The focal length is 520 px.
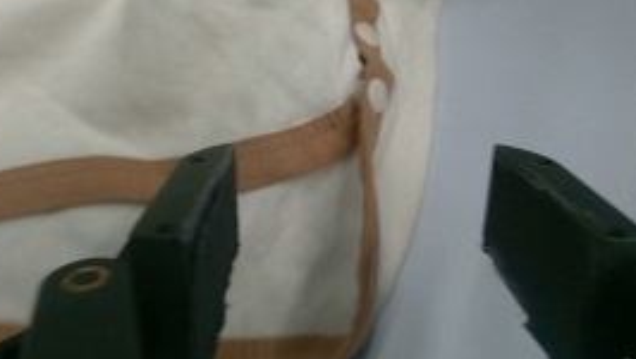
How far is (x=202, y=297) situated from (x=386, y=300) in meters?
0.069

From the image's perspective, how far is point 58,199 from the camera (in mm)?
123

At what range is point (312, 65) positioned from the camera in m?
0.146

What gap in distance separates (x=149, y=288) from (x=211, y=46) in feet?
0.288

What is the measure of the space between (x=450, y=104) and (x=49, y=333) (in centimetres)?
13.6

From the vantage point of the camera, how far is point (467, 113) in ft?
0.542

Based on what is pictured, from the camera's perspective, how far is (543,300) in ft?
0.264

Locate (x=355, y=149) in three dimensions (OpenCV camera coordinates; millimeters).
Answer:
(10, -8, 146)

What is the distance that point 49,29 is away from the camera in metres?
0.134

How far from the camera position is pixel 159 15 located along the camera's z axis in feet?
0.459

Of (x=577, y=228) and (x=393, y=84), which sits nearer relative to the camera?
(x=577, y=228)

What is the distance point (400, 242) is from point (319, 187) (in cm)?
2.6

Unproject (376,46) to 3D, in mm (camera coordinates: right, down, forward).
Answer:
(19, -42, 163)

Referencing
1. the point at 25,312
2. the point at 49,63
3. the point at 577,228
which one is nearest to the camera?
the point at 577,228

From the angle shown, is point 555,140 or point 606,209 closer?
point 606,209

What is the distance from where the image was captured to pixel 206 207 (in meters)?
0.079

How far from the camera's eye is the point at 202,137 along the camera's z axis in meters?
0.140

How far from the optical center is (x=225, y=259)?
0.298ft

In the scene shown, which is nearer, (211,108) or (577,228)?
(577,228)

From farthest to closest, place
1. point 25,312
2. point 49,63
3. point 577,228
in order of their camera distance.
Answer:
point 49,63 → point 25,312 → point 577,228

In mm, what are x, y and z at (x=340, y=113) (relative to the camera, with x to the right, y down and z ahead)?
(6, -18, 145)

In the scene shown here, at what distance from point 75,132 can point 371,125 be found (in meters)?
0.079
